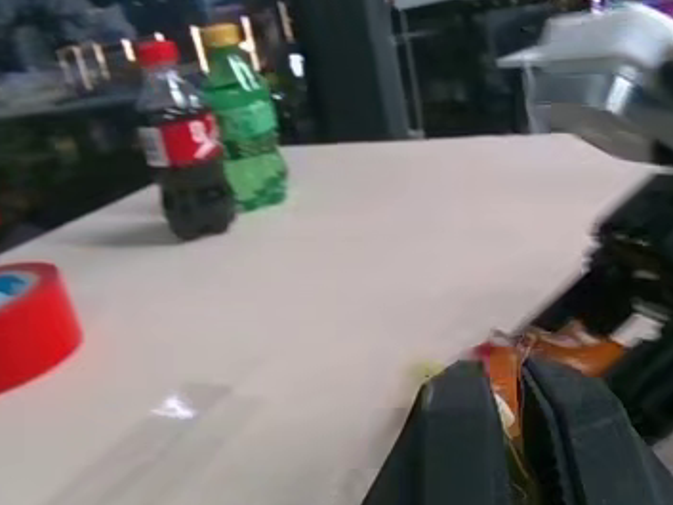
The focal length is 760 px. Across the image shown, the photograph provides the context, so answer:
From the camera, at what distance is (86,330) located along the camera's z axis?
49.9 cm

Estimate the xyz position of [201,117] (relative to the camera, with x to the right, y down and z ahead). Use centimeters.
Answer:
(-10.1, -10.2, 60.7)

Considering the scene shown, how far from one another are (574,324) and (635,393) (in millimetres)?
47

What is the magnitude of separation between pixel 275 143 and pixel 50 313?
273 millimetres

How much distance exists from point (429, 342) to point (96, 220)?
486 millimetres

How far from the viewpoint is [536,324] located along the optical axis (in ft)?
0.821

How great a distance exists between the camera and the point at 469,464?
2.72 inches

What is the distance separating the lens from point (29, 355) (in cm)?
44.4

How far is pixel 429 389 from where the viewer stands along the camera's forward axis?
0.083 metres

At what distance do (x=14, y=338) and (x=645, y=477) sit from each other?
0.426m

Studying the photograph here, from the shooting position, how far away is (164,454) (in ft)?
1.106

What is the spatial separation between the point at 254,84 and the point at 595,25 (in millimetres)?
478

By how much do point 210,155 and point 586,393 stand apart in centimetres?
56.1

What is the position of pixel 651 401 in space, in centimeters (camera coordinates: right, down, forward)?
(8.9, 4.2, 20.2)

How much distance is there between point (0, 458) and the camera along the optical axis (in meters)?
0.367

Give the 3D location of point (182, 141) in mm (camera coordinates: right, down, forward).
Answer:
(-115, -82, 603)

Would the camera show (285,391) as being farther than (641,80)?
Yes

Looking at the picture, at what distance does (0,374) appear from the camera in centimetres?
43.4

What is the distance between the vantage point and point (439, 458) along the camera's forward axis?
70 mm
